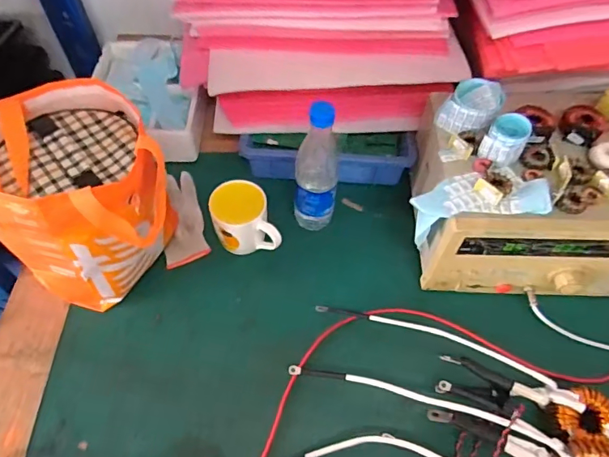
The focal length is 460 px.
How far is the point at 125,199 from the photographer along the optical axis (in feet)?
1.726

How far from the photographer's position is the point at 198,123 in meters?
0.872

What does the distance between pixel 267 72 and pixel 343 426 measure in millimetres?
514

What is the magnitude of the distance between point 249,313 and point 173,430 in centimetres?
19.6

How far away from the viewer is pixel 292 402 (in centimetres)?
59.2

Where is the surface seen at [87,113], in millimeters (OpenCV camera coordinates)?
(-296, -156, 612)

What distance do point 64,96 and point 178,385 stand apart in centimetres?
41.3

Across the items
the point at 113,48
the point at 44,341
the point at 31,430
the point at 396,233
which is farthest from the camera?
the point at 113,48

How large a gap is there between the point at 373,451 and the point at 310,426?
0.085 m

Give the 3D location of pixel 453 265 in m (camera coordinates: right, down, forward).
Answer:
(0.203, 0.053, 0.645)

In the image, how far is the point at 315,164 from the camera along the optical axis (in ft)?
2.127

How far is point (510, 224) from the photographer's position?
579mm

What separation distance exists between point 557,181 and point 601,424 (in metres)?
0.303

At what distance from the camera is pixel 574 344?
26.75 inches

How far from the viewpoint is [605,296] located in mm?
681

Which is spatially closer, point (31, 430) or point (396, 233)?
point (31, 430)

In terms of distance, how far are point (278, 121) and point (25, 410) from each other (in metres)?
0.594

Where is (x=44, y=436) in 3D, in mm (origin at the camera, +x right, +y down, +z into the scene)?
(-341, 271, 557)

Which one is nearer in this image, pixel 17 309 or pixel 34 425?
pixel 34 425

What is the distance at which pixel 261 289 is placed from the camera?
0.718 metres

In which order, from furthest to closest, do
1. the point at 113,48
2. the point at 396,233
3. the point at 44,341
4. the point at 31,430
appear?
the point at 113,48, the point at 396,233, the point at 44,341, the point at 31,430

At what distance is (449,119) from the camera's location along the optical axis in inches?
25.66

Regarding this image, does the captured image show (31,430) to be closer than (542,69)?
Yes
